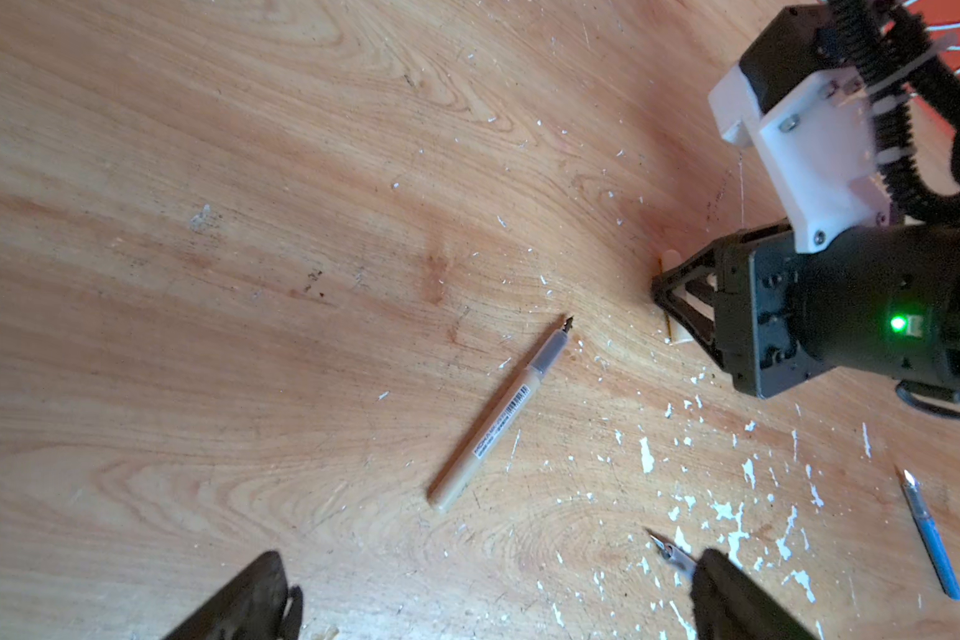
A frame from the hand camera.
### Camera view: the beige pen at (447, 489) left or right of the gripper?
Left

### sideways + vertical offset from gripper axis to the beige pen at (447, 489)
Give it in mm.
Left 18 millimeters, then down 68 millimeters

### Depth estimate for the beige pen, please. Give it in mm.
Roughly 205 millimeters

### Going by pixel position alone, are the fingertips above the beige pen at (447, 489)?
No

